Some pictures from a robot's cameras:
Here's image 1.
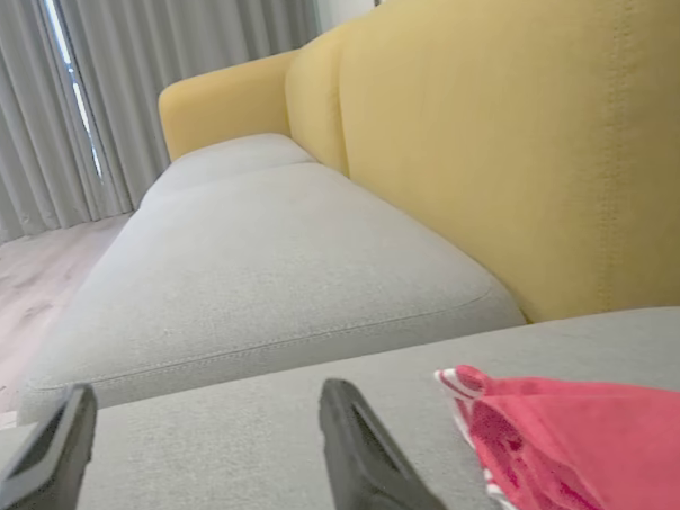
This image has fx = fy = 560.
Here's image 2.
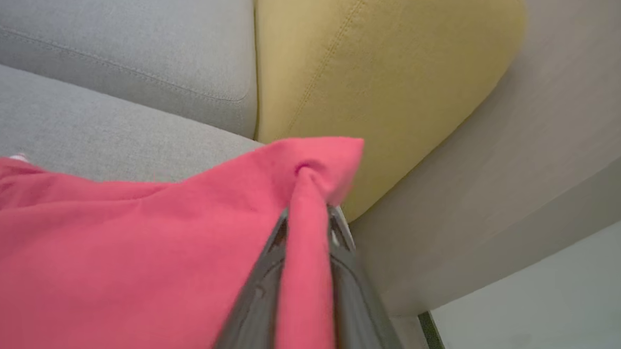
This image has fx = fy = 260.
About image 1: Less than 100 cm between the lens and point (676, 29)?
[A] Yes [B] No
[A]
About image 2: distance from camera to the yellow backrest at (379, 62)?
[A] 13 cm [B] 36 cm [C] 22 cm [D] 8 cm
[B]
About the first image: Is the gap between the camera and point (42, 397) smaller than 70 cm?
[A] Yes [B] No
[A]
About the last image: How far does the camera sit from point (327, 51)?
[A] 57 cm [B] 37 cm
[B]
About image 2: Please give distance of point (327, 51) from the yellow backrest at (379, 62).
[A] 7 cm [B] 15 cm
[A]
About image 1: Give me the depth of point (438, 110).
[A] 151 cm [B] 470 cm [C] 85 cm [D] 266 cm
[C]
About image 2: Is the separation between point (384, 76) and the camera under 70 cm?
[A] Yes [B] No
[A]
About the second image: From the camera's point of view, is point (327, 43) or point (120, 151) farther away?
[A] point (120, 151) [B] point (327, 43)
[B]
